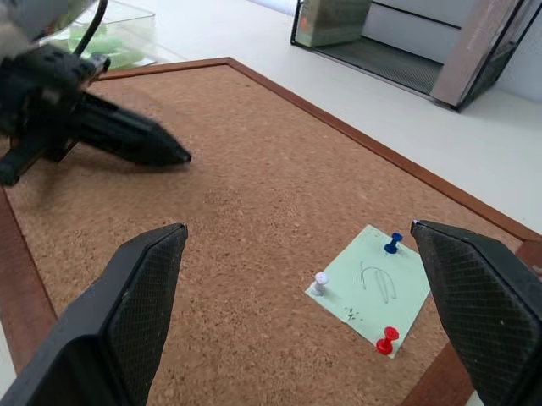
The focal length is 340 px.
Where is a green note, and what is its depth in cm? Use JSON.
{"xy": [370, 287], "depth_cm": 17.4}
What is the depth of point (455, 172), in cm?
30.0
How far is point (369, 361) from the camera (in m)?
0.144
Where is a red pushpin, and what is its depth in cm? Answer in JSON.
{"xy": [387, 339], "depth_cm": 14.6}
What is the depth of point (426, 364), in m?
0.146
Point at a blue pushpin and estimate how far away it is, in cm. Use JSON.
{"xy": [394, 244], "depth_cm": 19.5}
